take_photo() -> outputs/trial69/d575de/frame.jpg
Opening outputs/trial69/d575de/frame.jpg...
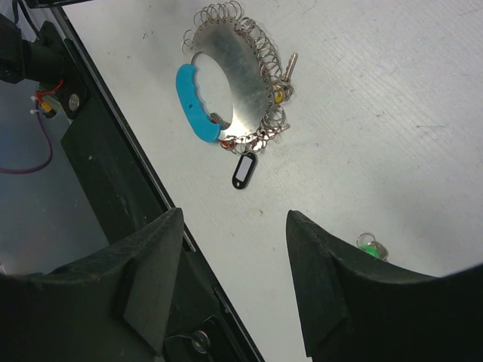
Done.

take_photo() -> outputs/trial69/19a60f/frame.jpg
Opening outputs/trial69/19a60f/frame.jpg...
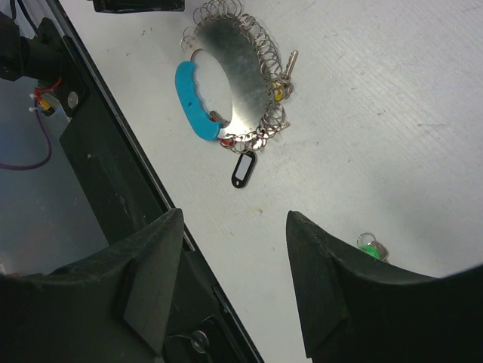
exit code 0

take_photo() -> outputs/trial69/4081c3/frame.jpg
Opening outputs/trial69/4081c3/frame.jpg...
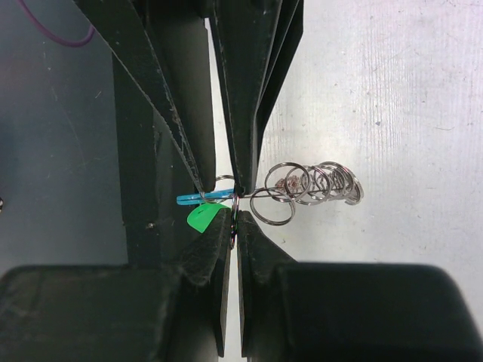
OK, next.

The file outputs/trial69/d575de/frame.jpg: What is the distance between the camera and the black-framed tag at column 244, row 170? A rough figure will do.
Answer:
36cm
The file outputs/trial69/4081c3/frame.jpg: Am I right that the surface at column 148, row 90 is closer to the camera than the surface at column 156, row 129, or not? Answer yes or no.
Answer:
yes
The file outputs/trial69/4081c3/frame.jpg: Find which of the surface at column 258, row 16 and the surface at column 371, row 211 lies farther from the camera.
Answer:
the surface at column 371, row 211
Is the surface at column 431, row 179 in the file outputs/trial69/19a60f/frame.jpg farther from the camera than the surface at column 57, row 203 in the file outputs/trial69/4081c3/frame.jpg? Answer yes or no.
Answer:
no
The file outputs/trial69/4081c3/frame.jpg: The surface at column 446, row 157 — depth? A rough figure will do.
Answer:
33cm
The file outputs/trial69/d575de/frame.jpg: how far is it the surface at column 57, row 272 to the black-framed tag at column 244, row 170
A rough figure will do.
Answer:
30cm
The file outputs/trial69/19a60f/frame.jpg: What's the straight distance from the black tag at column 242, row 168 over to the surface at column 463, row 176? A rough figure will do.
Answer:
22cm
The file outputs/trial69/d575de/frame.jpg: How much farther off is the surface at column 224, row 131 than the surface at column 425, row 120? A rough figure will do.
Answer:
10cm
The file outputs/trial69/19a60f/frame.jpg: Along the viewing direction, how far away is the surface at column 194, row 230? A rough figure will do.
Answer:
40cm
